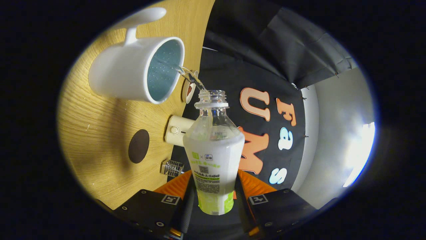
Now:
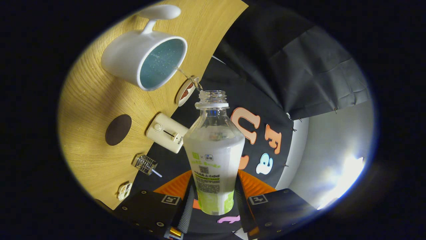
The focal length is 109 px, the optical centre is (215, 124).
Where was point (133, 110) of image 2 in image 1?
[146, 123]
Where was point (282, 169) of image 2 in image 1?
[303, 141]
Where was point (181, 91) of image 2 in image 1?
[185, 89]
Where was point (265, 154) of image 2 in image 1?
[283, 128]
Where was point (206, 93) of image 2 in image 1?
moved
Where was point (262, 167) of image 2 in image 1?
[283, 142]
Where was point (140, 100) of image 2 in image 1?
[149, 111]
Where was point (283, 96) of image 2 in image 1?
[284, 69]
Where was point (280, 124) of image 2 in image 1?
[289, 95]
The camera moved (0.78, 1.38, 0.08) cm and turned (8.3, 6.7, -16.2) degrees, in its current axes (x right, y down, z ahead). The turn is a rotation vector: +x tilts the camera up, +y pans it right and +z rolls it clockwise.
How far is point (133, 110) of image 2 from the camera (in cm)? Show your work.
Same point in image 1: (146, 123)
Lens distortion: too large to triangulate
Depth ≈ 18.6 cm
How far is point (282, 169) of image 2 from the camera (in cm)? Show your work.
Same point in image 1: (303, 141)
Lens distortion: too large to triangulate
Depth ≈ 105.0 cm
